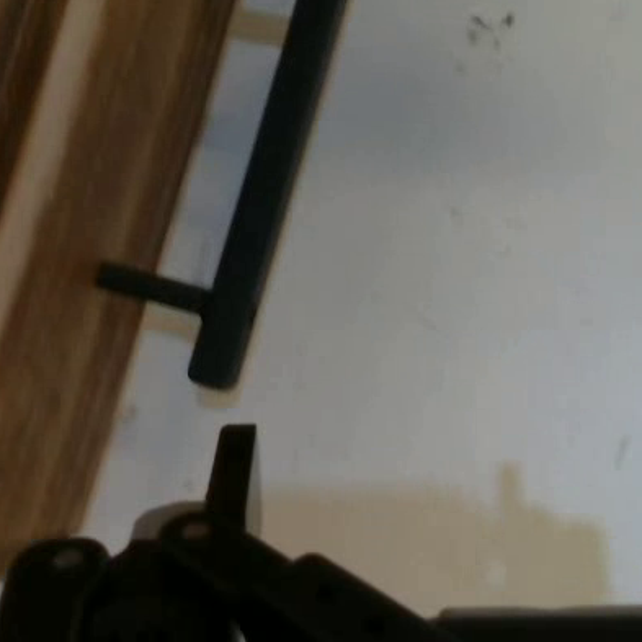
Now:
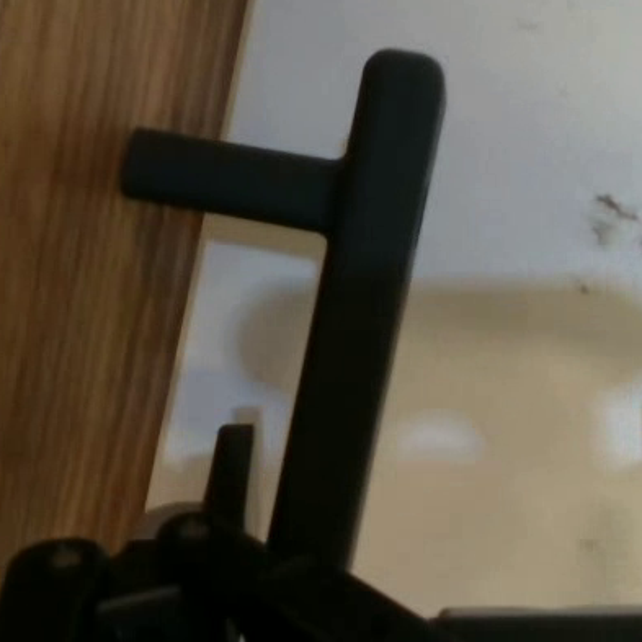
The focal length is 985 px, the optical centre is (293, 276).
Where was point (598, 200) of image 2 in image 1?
[472, 18]
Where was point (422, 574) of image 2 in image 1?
[350, 234]
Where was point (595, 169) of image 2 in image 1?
[471, 1]
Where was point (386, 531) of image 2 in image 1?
[330, 210]
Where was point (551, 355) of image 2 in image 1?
[437, 106]
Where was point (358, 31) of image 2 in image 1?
out of view
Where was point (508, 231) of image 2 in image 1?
[418, 35]
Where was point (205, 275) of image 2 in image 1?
[229, 60]
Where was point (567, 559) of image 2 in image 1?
[438, 223]
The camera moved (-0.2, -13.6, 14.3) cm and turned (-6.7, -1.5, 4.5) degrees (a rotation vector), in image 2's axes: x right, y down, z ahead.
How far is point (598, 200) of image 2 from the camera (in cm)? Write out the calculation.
In image 1: (472, 18)
Lens distortion: small
With the camera's turn undone = (472, 18) rotated by (6.7, 1.5, -4.5) degrees = (480, -126)
Parallax in y = -126 − 200 = -326 px
Pixels from centre = -126 − 276 = -402 px
Depth = (focal length × move down − pixels from centre × move ahead) / parallax = (985 × (-13.6) − (-402) × 14.3) / (-326) = (-13396 − (-5748.6)) / (-326) = -7647.4 / (-326) = 23.5 cm
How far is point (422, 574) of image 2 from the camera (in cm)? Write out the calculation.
In image 1: (350, 234)
Lens distortion: small
With the camera's turn undone = (350, 234) rotated by (6.7, 1.5, -4.5) degrees = (369, 112)
Parallax in y = 112 − 574 = -462 px
Pixels from centre = 112 − 276 = -164 px
Depth = (focal length × move down − pixels from centre × move ahead) / parallax = (985 × (-13.6) − (-164) × 14.3) / (-462) = (-13396 − (-2345.2)) / (-462) = -11050.8 / (-462) = 23.9 cm
